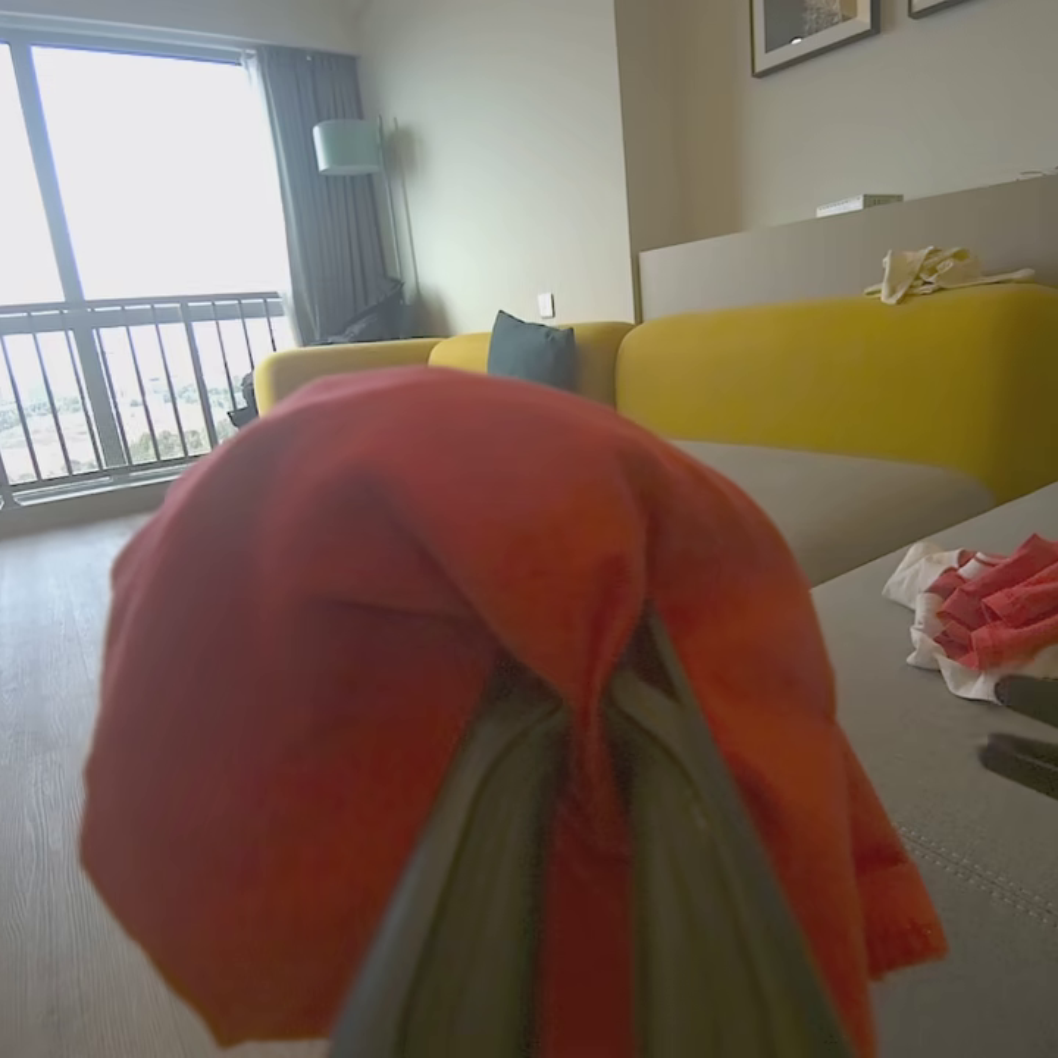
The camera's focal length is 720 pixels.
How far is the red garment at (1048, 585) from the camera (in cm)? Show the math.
Real size ~ 7.7 cm
Edges: (1045, 541), (1054, 644)
Size in pixels = sqrt((1054 - 1045)**2 + (644 - 541)**2) = 103 px
Distance from the camera = focal length * real size / size in pixels = 720 * 7.7 / 103 = 53.8 cm
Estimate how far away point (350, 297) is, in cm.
328.8
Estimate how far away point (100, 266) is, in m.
2.90
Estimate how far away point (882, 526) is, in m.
1.04
